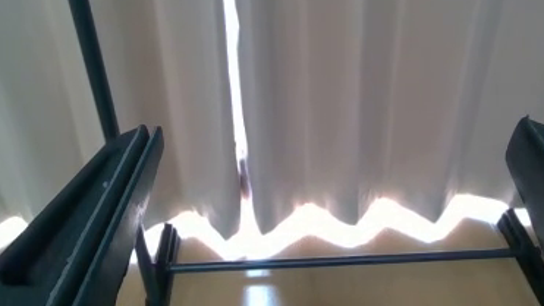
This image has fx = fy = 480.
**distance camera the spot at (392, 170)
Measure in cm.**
about 100.4 cm

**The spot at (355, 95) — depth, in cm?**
about 85.7 cm

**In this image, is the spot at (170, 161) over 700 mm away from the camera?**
yes

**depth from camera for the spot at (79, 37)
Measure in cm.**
about 58.7 cm

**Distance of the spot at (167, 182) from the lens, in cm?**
about 101.5 cm

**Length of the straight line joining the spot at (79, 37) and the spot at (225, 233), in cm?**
about 55.7 cm

